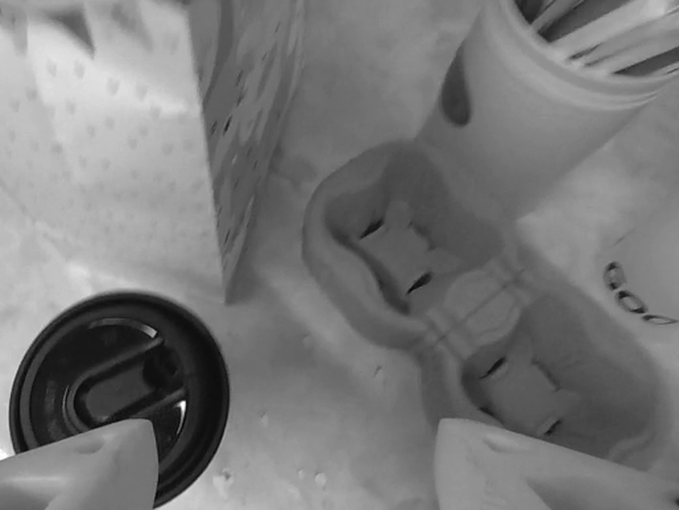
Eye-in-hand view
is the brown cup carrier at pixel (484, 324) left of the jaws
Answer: no
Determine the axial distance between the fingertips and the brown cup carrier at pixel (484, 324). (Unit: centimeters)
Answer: ~15.0 cm
